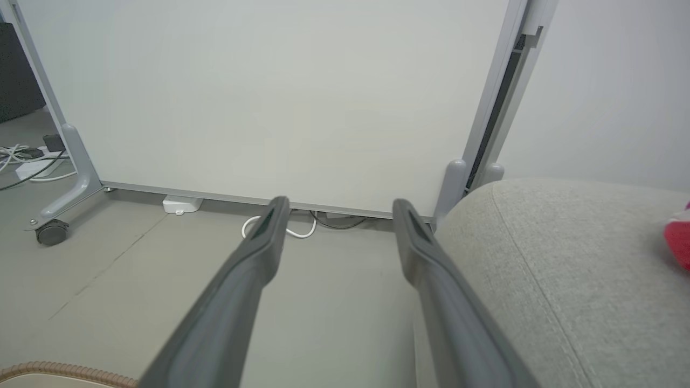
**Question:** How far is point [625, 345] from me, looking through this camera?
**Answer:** Approximately 132 mm

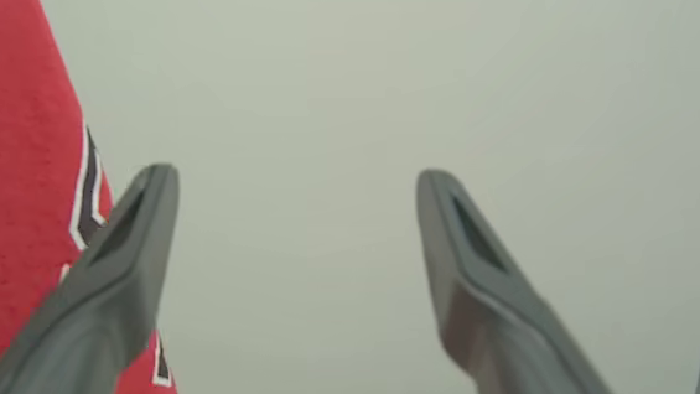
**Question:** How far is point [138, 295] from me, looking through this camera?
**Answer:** Approximately 85 mm

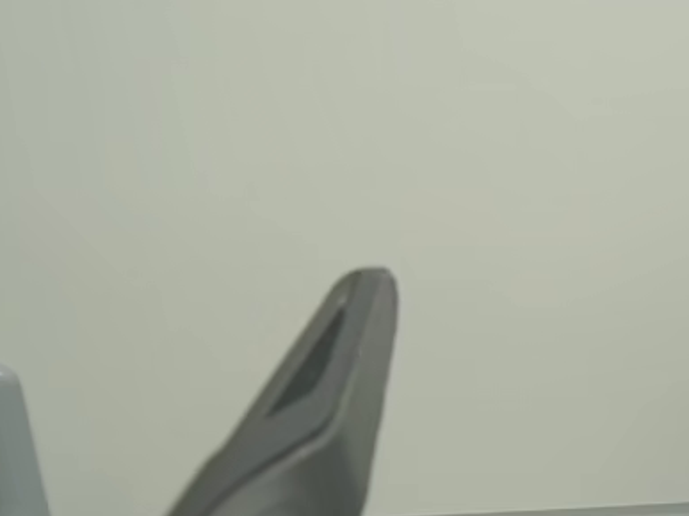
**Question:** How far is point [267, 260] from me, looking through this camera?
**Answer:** Approximately 734 mm

